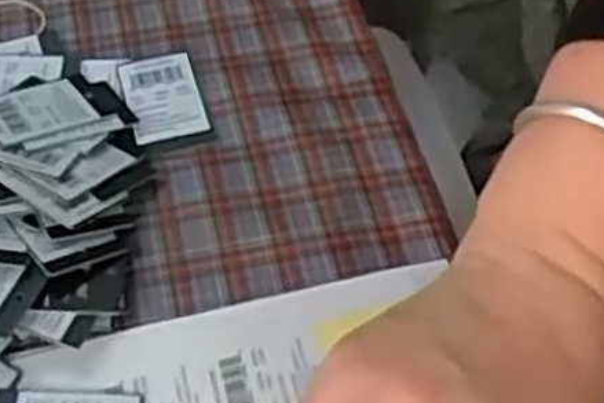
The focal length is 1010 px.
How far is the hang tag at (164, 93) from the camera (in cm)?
41.6
